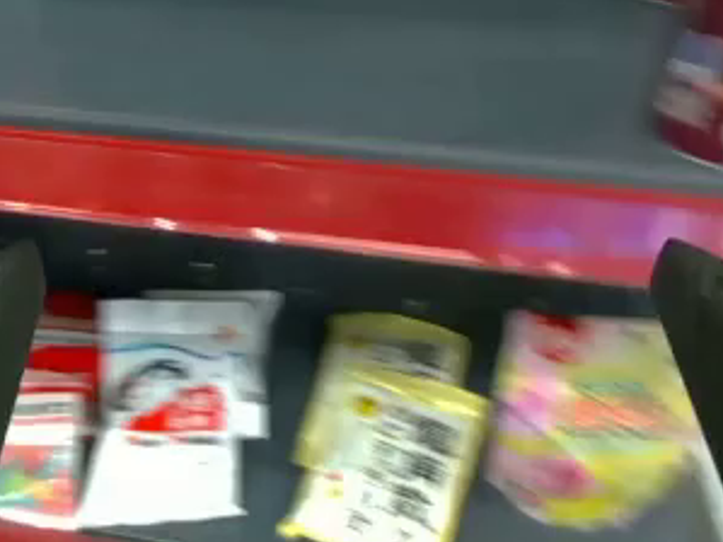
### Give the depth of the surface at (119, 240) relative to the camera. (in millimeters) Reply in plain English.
Relative to the camera, the surface at (119, 240) sits at a depth of 824 millimeters.

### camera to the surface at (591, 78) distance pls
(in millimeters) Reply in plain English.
From the lens, the surface at (591, 78) is about 402 millimeters away.

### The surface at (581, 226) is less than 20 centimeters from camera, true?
No.

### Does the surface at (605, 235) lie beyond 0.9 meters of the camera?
No.

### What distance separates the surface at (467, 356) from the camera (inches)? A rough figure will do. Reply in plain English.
The depth of the surface at (467, 356) is 33 inches.

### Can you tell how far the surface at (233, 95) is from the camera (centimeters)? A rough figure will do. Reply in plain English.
The surface at (233, 95) appears at a camera distance of 38 centimeters.

